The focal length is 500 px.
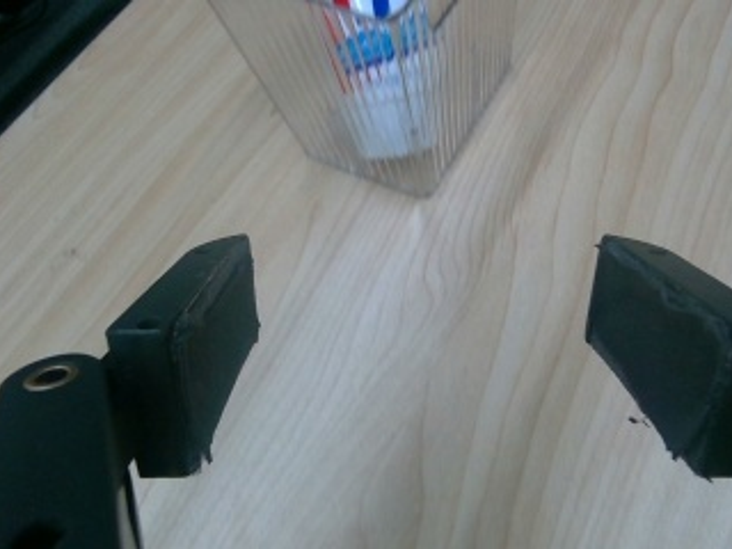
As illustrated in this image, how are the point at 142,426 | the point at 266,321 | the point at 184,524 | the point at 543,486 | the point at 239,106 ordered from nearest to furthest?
the point at 142,426 < the point at 543,486 < the point at 184,524 < the point at 266,321 < the point at 239,106

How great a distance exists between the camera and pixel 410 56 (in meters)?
0.170

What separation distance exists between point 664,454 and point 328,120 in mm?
190

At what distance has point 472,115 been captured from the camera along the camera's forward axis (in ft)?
0.799

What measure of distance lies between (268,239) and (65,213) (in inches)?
5.42

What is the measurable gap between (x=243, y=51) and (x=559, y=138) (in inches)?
5.94

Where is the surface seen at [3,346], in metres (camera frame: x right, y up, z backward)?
(-0.192, -0.038, -0.269)

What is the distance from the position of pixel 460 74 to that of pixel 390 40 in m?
0.059

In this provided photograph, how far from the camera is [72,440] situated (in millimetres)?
59

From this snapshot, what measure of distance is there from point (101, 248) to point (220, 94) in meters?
0.117

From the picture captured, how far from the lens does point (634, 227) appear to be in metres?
0.212

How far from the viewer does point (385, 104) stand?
193 mm

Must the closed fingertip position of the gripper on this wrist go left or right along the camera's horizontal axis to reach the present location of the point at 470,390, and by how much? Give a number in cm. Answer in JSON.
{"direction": "right", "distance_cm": 2.8}

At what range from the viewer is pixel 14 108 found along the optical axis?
5.115ft

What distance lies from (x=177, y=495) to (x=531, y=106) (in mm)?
247

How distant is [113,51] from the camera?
363mm

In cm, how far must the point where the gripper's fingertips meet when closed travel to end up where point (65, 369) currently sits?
7.0

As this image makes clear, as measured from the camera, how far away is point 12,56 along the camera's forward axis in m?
1.694

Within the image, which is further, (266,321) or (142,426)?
(266,321)

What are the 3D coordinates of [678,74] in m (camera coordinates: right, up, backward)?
(0.155, 0.100, -0.238)

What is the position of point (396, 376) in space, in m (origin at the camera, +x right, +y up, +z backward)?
(0.013, -0.043, -0.210)

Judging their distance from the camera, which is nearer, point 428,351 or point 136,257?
point 428,351

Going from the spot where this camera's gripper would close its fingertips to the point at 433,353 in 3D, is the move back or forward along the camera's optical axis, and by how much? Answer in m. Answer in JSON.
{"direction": "forward", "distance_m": 0.099}

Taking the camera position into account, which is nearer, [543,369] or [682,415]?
[682,415]

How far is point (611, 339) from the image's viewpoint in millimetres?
95

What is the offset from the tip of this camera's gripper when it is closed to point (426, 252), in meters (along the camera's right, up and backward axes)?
(0.014, 0.012, -0.120)

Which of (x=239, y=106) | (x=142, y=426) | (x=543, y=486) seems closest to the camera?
(x=142, y=426)
